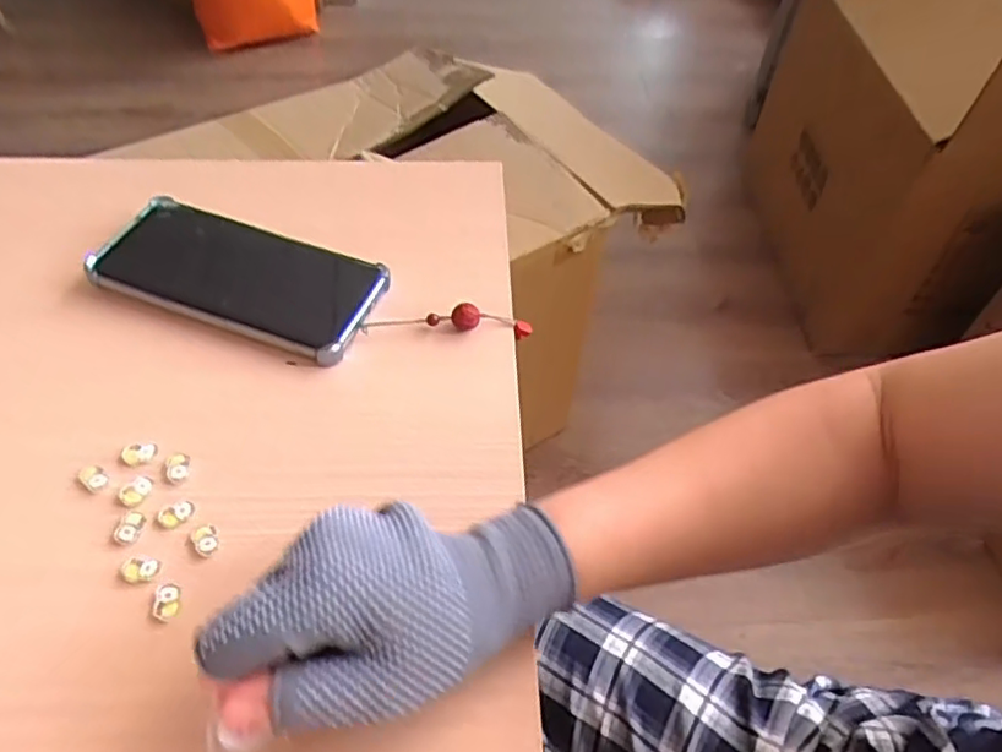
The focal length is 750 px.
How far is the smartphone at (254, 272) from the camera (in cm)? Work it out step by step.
Opposite edges: (117, 235), (364, 323)
Actual span parallel to the image plane ≈ 16.0 cm
Span in the image = √((364 − 117)² + (323 − 235)²) = 262 px
Distance from the camera = focal length × actual span / span in the image = 750 × 16.0 / 262 = 45.8 cm
